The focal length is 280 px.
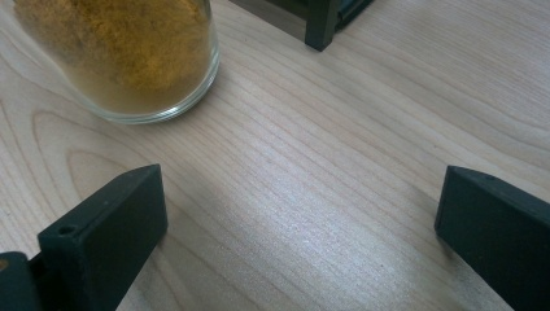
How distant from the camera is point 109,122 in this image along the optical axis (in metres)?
0.063

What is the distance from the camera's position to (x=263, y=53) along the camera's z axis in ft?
0.237

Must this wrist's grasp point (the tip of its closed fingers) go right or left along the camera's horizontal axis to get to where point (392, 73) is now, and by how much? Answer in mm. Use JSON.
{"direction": "right", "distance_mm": 20}

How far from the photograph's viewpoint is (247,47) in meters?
0.073

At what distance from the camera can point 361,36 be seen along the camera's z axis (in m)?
0.075

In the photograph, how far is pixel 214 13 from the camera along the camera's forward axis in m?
0.079

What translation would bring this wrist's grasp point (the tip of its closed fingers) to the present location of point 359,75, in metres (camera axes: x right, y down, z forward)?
(0.012, -0.026, -0.044)

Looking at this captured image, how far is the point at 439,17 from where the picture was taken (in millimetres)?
78

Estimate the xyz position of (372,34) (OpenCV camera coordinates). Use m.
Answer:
(0.026, -0.032, 0.075)

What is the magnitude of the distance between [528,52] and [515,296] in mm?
66

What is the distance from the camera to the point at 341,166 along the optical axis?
58 millimetres

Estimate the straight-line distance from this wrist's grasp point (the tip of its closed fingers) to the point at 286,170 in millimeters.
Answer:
55

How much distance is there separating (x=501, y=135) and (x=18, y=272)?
83 mm

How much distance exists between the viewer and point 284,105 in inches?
2.55

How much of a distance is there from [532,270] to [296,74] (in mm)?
55

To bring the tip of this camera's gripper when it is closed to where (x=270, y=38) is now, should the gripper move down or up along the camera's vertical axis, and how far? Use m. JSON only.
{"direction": "up", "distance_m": 0.038}

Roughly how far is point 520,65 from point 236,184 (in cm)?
7.6

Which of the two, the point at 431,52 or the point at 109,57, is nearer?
the point at 109,57

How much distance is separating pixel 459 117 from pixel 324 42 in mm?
36

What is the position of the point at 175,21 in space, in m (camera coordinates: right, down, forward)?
(-0.017, -0.024, 0.049)

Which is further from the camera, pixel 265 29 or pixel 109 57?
pixel 265 29

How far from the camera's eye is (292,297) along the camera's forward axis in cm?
4.7

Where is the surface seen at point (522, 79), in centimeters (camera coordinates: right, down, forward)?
(6.0, -1.8, 6.8)
